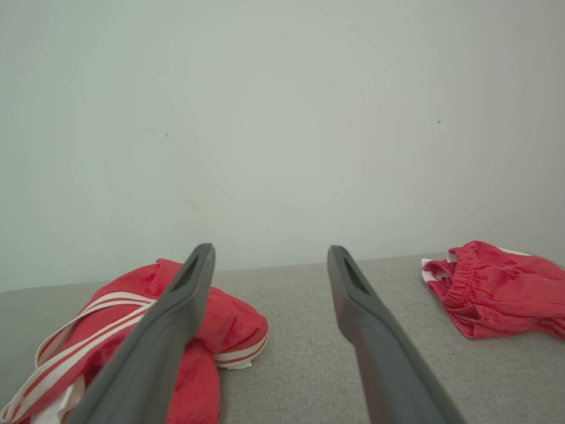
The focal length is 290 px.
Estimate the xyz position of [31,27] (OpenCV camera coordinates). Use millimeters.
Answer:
(-511, -375, 549)

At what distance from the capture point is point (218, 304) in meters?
0.229

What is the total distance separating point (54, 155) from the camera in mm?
621

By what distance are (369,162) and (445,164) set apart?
147 mm

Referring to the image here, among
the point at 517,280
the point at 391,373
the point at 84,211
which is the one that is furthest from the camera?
the point at 84,211

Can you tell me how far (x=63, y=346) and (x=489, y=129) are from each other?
0.701 m

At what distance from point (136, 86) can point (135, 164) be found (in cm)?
16.0

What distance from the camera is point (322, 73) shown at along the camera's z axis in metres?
0.545

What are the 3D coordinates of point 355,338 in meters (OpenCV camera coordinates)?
(0.019, 0.034, 0.078)

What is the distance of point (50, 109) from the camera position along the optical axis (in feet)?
1.947

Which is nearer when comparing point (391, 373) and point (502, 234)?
point (391, 373)

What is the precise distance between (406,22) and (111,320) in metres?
0.622

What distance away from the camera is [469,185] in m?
0.587

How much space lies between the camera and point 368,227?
2.054 ft

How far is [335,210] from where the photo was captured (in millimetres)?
618

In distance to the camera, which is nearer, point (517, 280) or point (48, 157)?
point (517, 280)

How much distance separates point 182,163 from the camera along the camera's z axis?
0.608 m

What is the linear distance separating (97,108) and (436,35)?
0.673 meters

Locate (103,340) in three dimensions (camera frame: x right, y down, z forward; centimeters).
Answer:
(-12.0, 8.6, 18.8)

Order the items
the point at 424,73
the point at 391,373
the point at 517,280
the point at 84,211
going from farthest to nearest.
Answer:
1. the point at 84,211
2. the point at 424,73
3. the point at 517,280
4. the point at 391,373

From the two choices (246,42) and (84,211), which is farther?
(84,211)

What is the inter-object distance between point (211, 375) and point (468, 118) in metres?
0.603

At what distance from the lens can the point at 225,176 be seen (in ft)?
2.002
